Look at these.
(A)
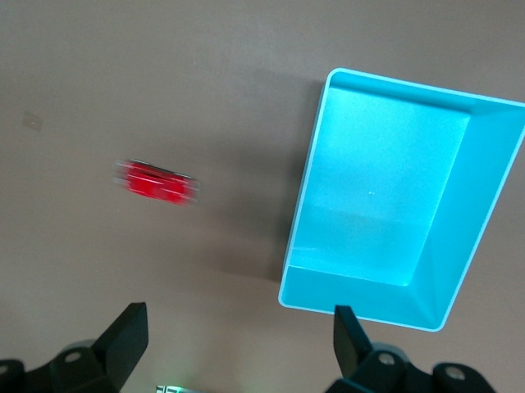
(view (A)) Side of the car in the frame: left.
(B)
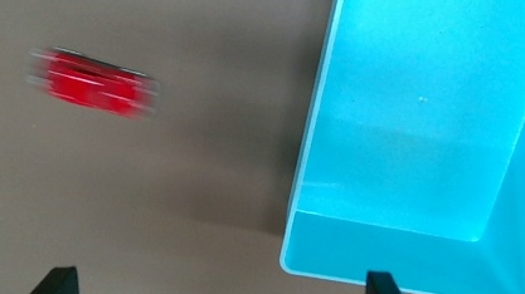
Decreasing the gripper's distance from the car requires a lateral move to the left.
